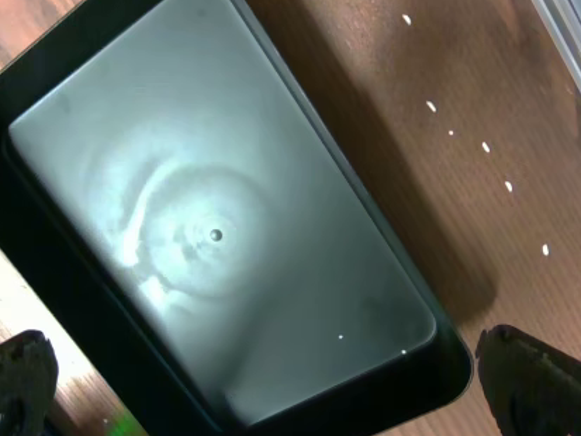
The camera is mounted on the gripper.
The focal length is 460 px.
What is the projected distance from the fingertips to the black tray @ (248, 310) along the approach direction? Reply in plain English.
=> The gripper's remaining advance to be level with the black tray is 6 inches.
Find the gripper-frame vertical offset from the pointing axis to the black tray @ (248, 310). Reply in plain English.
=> For the arm to point straight at the black tray @ (248, 310), its up/down shift in the end effector's frame is 5 inches down.
